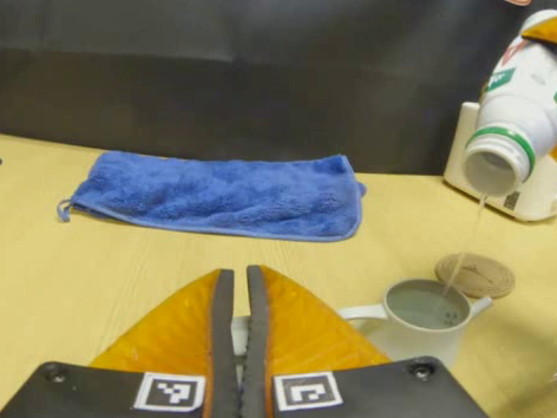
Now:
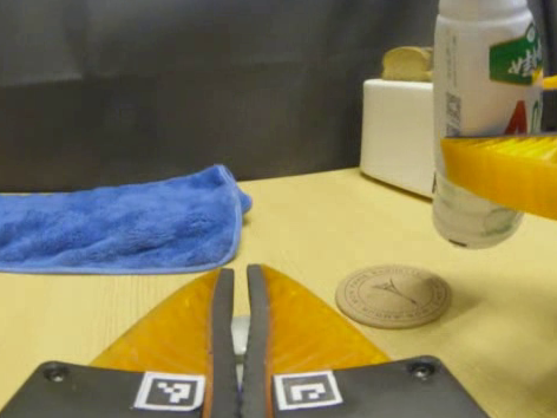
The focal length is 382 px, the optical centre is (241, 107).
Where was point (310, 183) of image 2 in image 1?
[405, 182]
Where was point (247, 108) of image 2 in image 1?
[365, 109]
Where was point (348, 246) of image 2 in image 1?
[438, 236]
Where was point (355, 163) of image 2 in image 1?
[441, 172]
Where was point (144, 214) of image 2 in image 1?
[287, 188]
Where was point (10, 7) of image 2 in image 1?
out of view
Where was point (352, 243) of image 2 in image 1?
[441, 235]
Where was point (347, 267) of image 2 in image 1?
[439, 251]
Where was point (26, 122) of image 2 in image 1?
[168, 93]
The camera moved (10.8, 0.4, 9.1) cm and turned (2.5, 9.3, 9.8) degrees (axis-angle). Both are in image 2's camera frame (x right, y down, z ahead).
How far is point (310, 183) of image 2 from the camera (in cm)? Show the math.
In image 1: (405, 182)
Lens distortion: too large to triangulate
Depth ≈ 61.6 cm
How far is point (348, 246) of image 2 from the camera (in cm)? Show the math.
In image 1: (438, 236)
Lens distortion: too large to triangulate
Depth ≈ 38.1 cm
